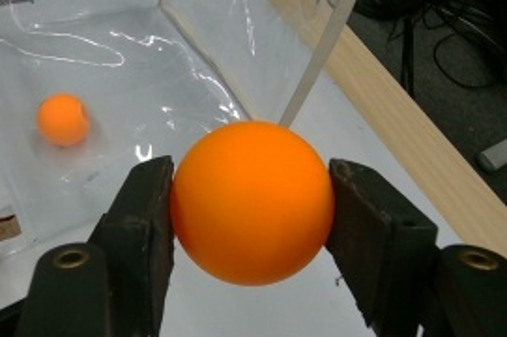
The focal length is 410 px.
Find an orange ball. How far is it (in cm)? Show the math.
Pixel: (251, 191)
Edges: (252, 122), (252, 283)
Size in pixels = 283 - 122 = 161 px
Actual size ≈ 3.6 cm
Depth = focal length × actual size / size in pixels = 410 × 3.6 / 161 = 9.2 cm
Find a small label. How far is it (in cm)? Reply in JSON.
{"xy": [2, 227], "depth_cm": 24.7}
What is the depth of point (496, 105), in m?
1.438
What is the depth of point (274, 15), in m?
0.458
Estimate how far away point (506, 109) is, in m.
1.440
